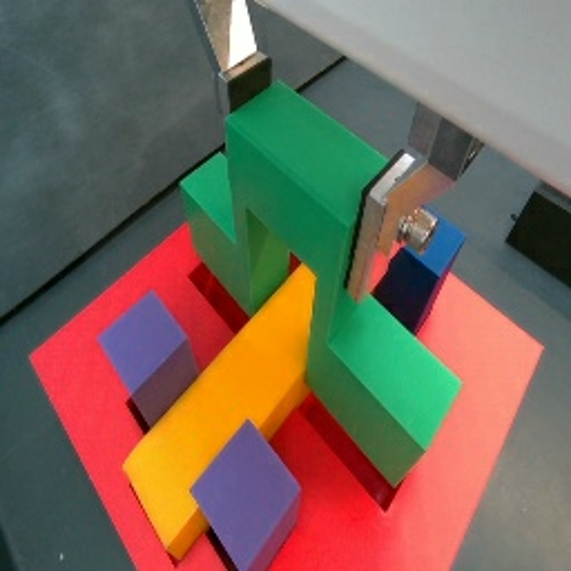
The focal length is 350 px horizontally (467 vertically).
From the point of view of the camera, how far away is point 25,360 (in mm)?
276

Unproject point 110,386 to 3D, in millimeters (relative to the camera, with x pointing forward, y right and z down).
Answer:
(207, -100, 44)

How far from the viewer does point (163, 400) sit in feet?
0.55

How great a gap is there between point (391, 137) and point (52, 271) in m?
0.37

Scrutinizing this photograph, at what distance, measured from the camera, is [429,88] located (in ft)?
0.22

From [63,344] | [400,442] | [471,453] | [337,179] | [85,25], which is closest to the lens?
[337,179]

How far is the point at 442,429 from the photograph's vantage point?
19.7cm

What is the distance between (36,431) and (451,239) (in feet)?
0.96

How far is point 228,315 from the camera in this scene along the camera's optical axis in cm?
28.9

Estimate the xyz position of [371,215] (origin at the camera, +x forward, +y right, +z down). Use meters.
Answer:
(0.106, 0.028, -0.017)

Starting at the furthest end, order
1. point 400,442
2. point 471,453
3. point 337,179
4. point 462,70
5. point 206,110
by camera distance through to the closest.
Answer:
1. point 206,110
2. point 471,453
3. point 400,442
4. point 337,179
5. point 462,70

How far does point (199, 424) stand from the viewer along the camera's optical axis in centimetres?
16.7

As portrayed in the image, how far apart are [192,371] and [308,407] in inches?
3.99

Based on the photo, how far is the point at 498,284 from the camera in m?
0.31

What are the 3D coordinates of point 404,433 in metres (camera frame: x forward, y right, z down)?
(0.138, 0.050, 0.044)

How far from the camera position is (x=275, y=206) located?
0.14m

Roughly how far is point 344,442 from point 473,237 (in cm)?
21.0

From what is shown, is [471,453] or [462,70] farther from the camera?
[471,453]

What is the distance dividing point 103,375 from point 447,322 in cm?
21.9

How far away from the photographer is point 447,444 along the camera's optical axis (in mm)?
192

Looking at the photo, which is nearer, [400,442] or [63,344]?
[400,442]

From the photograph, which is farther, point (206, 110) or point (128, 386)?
point (206, 110)

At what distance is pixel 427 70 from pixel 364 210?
4.5 centimetres
